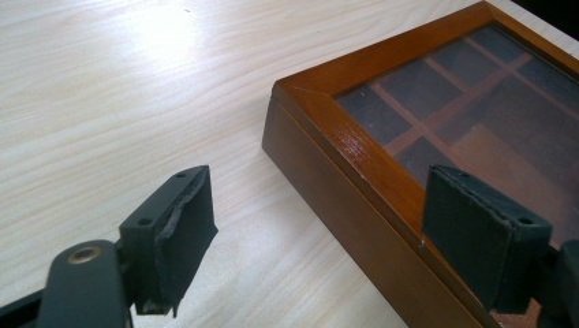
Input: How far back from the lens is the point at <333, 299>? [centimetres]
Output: Roughly 16.5 cm.
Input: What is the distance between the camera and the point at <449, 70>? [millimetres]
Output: Roughly 223 mm.
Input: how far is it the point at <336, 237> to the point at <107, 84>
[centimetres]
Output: Roughly 19.6 cm.
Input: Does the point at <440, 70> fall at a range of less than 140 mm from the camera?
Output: No.
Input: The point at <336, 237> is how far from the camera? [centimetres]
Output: Roughly 18.3 cm.
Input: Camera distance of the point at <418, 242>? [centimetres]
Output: Roughly 12.6 cm.
